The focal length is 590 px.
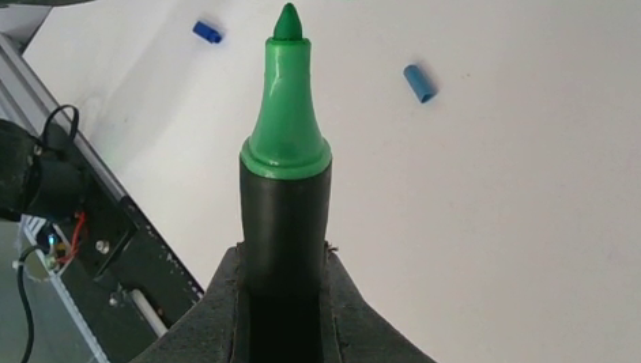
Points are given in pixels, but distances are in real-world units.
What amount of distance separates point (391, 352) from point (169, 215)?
49.8 centimetres

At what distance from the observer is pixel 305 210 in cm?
10.2

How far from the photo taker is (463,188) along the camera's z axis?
42.7 centimetres

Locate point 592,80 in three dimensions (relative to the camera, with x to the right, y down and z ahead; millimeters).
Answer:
(182, -67, 402)

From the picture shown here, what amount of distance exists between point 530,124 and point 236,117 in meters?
0.26

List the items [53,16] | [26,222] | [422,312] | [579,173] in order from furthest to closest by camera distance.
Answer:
[53,16] > [26,222] > [422,312] > [579,173]

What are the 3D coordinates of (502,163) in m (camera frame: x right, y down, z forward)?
(0.127, -0.012, 0.418)

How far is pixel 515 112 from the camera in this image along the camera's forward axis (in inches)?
16.61

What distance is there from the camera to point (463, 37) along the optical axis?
0.45 meters

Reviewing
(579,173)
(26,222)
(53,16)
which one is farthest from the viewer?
(53,16)

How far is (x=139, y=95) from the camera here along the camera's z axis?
614mm

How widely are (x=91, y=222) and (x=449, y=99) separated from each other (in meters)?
0.38

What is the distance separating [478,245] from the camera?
1.352ft

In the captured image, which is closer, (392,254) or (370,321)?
(370,321)

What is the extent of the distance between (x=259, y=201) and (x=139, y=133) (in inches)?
20.93

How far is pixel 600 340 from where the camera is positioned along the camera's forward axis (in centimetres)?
36.4

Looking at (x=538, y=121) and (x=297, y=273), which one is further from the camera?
(x=538, y=121)

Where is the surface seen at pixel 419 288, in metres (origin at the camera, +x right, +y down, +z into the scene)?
(0.071, 0.077, 0.425)

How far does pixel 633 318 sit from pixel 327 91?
28.1 centimetres

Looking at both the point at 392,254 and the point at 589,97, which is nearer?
the point at 589,97

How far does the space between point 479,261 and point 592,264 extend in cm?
7.0

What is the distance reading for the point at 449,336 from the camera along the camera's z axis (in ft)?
1.34

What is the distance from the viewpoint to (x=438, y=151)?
44.2 cm
